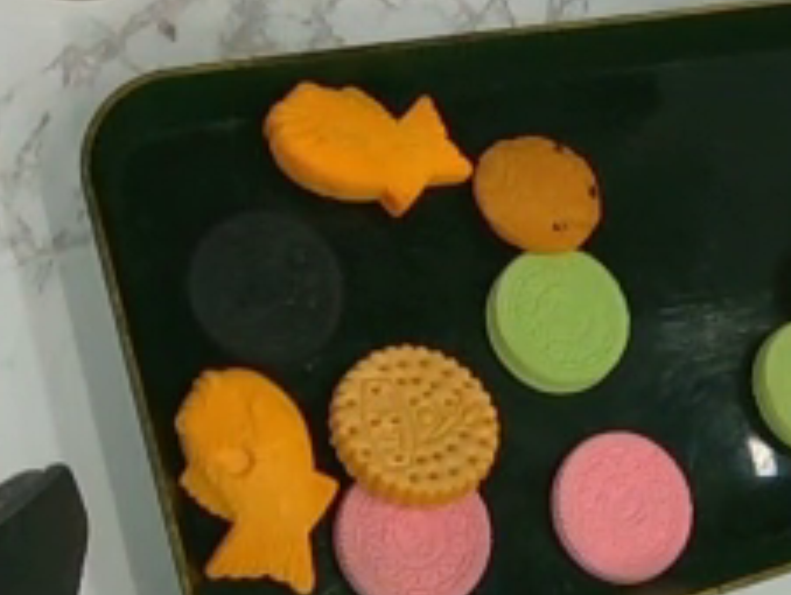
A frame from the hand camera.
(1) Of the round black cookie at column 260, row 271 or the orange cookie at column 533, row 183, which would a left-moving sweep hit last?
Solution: The round black cookie.
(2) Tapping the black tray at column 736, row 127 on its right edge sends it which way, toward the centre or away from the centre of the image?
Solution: Toward the centre.
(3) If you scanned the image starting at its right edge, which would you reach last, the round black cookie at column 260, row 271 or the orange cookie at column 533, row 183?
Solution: The round black cookie.
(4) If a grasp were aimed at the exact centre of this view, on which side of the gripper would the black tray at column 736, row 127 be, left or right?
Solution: Right.
